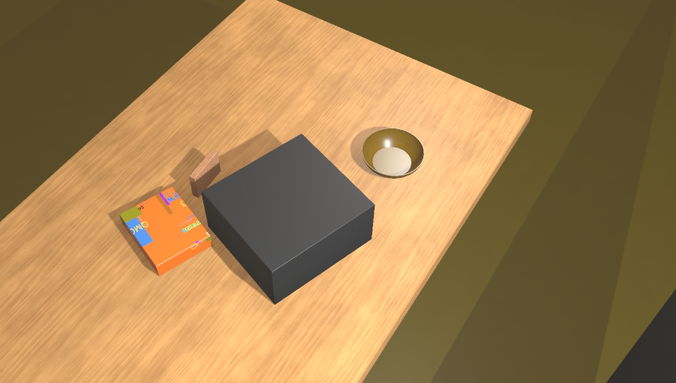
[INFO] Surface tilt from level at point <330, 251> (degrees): 90 deg
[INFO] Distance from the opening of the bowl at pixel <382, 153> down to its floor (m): 0.02 m
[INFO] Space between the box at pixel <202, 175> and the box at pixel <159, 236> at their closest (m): 0.02 m
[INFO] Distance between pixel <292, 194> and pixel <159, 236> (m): 0.18 m
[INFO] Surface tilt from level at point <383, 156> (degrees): 0 deg
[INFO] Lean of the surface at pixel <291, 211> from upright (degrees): 90 deg
